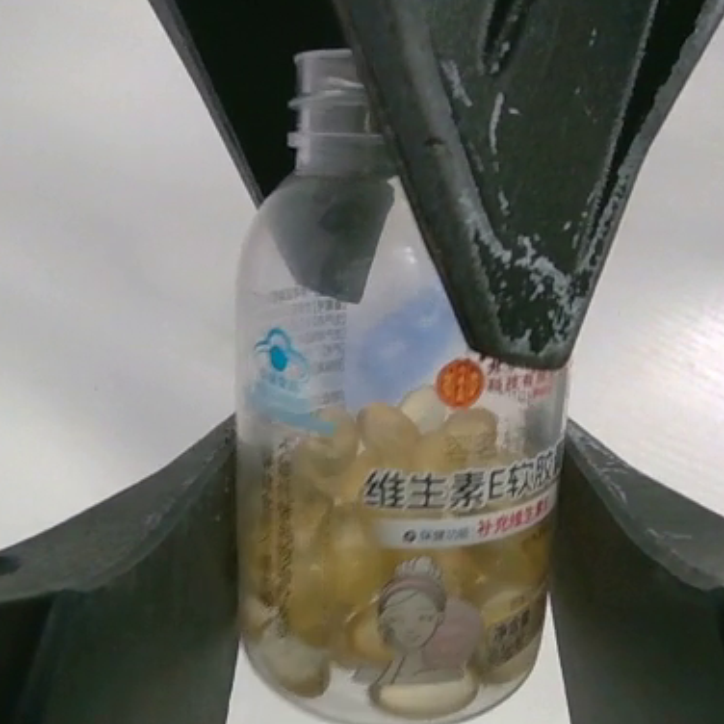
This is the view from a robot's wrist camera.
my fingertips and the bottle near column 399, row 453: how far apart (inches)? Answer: 2.0in
